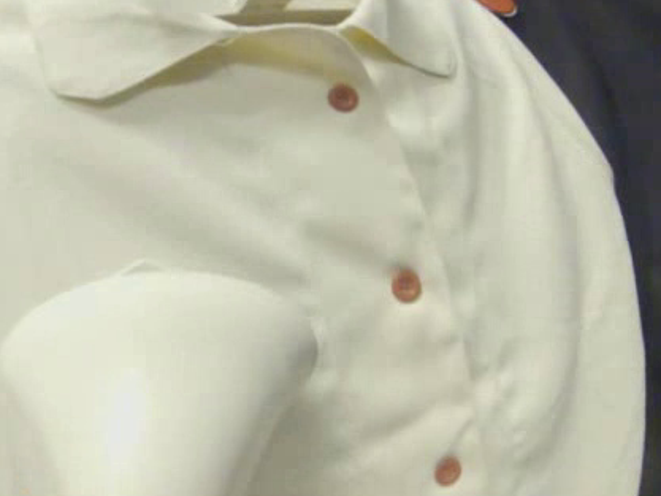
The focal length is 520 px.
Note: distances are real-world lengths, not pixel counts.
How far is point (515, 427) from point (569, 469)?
2.75 inches

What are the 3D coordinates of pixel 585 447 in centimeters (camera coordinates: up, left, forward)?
(-12.1, -16.7, 27.0)

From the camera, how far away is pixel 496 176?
268 millimetres

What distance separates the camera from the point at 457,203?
24.5 centimetres

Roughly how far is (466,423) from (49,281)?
191 mm

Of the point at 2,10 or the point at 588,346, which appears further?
the point at 588,346

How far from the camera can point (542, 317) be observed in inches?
10.27

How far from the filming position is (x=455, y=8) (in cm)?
31.5

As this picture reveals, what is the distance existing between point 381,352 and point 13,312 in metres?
0.144

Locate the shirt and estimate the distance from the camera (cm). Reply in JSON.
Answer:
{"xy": [273, 194], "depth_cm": 20.3}

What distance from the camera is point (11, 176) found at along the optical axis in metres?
0.165

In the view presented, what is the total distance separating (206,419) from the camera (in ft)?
0.399

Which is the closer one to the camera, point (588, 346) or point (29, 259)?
point (29, 259)

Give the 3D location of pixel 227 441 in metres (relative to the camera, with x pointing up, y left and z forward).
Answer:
(-0.057, 0.025, 0.122)

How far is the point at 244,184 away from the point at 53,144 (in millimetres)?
75

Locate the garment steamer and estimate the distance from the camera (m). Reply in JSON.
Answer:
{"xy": [146, 455], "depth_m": 0.110}

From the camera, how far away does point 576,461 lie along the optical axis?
0.265m

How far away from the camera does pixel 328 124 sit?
217 mm

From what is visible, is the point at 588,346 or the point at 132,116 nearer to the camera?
the point at 132,116
